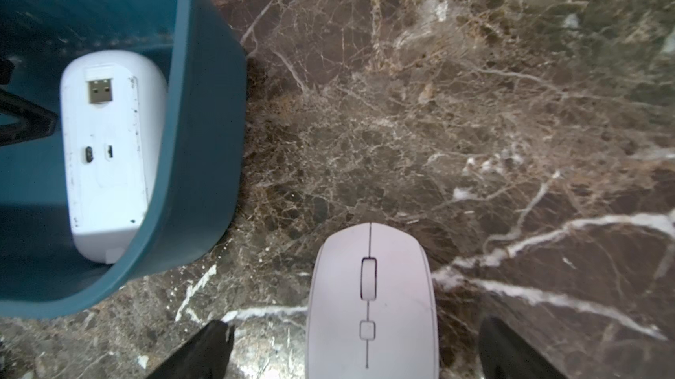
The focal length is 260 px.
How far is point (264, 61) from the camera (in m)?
0.17
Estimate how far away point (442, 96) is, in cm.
14.8
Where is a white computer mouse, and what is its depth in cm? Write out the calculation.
Pixel: (372, 365)
Edges: (307, 321), (436, 321)
Size in the image = 436 - 307 = 129 px
Actual size ≈ 5.5 cm
Distance from the camera = focal length · actual size / size in the image = 260 · 5.5 / 129 = 11.1 cm
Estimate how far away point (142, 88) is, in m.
0.15
